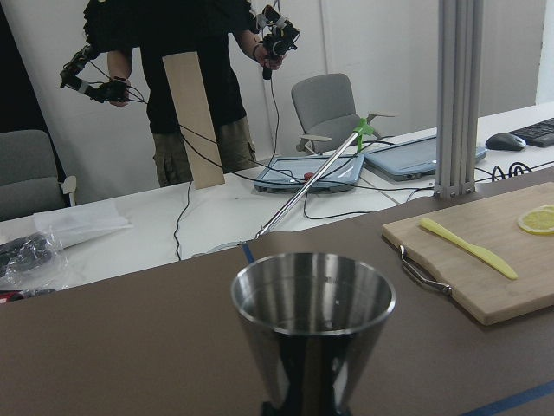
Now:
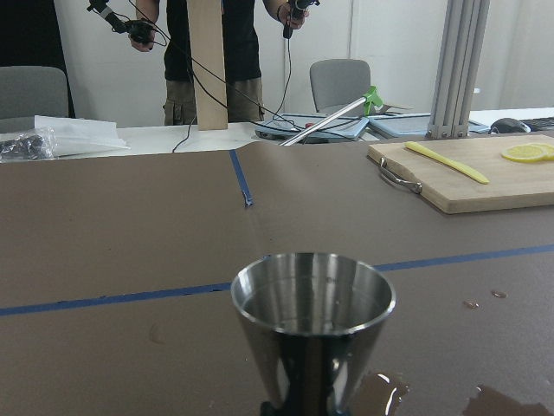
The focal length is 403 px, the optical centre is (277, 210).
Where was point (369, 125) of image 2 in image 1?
[365, 160]
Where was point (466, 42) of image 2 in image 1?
[463, 106]
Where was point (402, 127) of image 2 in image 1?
[400, 162]
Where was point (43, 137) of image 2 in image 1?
[46, 238]
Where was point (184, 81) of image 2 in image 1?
[171, 134]
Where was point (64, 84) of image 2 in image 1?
[48, 144]
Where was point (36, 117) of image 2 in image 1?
[35, 215]
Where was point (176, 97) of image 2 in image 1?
[164, 149]
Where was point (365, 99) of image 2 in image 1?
[357, 133]
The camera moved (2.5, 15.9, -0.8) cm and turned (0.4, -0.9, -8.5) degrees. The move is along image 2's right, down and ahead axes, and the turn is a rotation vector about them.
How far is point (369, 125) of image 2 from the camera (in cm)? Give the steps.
Match in image 1: (365, 160)
Lens distortion: small
Without the rotation = (365, 160) rotated by (-0.4, 0.9, 8.5) degrees = (378, 177)
Disparity in y = 177 − 125 = 52 px
Pixels from centre = 177 − 210 = -33 px
Depth = (focal length × move down − pixels from centre × move ahead) ÷ disparity = (403 × 15.9 − (-33) × (-0.8)) ÷ 52 = (6407.7 − 26.4) ÷ 52 = 6381.3 ÷ 52 = 122.7 cm
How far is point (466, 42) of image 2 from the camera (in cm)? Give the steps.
Match in image 1: (463, 106)
Lens distortion: small
Without the rotation = (463, 106) rotated by (-0.4, 0.9, 8.5) degrees = (484, 137)
Disparity in y = 137 − 42 = 95 px
Pixels from centre = 137 − 210 = -73 px
Depth = (focal length × move down − pixels from centre × move ahead) ÷ disparity = (403 × 15.9 − (-73) × (-0.8)) ÷ 95 = (6407.7 − 58.4) ÷ 95 = 6349.3 ÷ 95 = 66.8 cm
